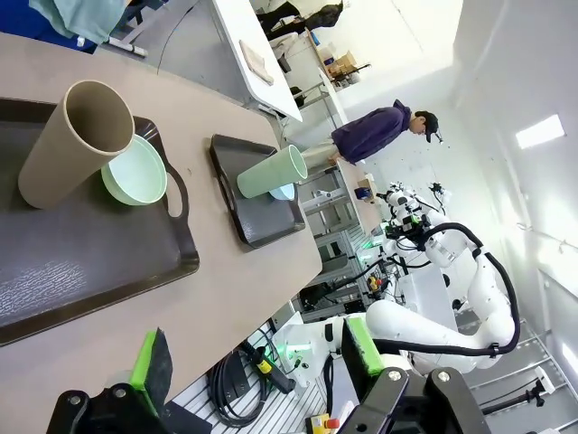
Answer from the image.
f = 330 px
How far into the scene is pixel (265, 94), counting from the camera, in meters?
1.306

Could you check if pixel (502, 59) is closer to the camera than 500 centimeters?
yes

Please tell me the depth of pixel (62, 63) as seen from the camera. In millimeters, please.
412

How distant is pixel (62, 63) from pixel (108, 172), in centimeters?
23.8

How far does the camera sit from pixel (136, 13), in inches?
64.4

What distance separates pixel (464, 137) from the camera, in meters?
4.078

